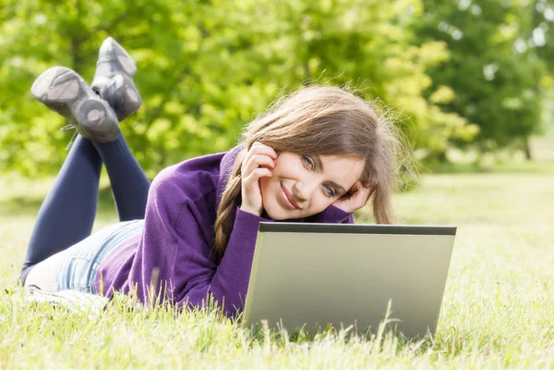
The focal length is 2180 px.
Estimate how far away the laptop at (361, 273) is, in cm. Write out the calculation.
Edge pixels: (250, 274), (446, 282)
Real size ≈ 35.3 cm
Apparent size = √((446 − 250)² + (282 − 274)²) = 196 px
Distance = focal length × real size / apparent size = 2180 × 35.3 / 196 = 392.6 cm
